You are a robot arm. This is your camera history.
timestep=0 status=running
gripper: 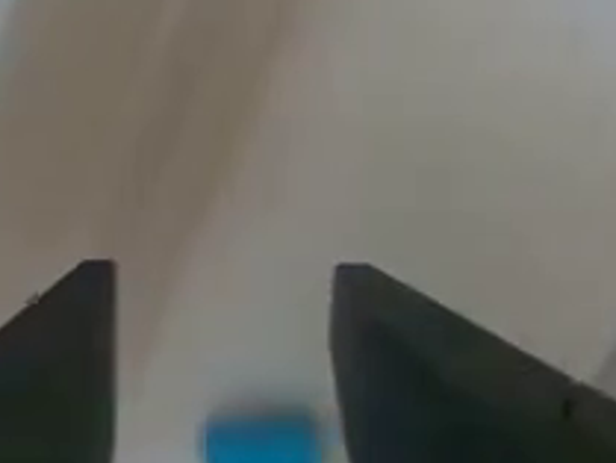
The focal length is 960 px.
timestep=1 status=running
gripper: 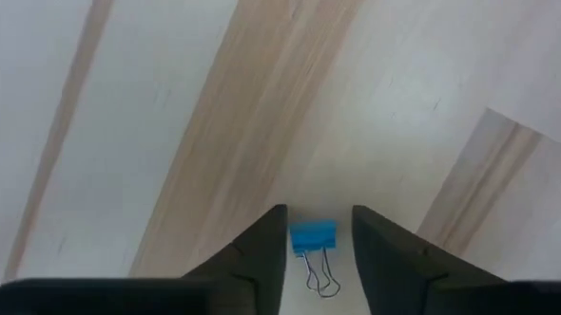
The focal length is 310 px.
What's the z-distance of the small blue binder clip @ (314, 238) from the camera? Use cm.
10.5

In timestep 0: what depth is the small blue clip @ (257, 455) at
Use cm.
13.7

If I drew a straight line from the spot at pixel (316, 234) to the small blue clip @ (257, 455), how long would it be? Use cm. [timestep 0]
3.2

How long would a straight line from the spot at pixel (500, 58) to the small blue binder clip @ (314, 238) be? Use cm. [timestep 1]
8.5

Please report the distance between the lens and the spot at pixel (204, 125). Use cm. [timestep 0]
12.7

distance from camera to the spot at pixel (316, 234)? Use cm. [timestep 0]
13.0

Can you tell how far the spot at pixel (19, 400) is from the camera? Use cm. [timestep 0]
7.1

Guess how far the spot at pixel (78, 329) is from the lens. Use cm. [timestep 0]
8.5

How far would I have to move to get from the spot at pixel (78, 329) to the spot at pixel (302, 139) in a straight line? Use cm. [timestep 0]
5.1

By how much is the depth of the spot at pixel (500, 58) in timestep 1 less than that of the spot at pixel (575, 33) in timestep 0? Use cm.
2.5

